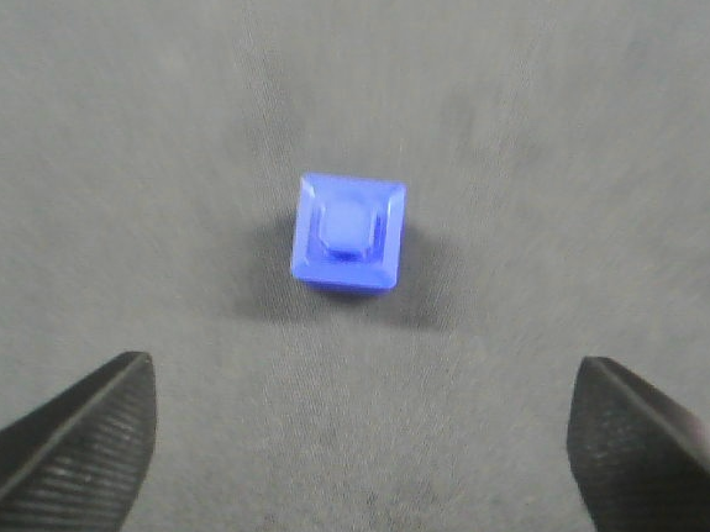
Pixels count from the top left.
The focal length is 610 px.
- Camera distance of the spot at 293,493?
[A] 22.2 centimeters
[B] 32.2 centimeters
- B
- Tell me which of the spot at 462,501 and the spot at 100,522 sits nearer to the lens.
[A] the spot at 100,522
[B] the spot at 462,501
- A
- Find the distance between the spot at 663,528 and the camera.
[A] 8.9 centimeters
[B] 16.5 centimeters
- A
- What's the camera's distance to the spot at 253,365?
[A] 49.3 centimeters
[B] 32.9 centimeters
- B
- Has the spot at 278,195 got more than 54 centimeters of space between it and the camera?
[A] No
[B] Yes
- A
